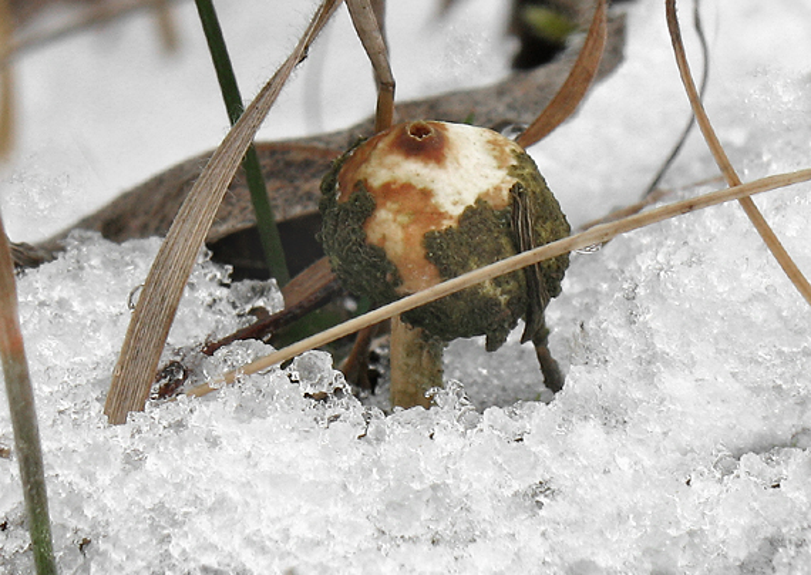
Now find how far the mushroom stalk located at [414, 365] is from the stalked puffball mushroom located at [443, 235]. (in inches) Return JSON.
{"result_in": 0.4}
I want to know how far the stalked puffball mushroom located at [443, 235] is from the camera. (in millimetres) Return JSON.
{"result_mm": 42}
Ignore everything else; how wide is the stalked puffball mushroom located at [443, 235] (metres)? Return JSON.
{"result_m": 0.011}
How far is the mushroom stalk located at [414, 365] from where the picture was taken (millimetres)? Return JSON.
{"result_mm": 49}
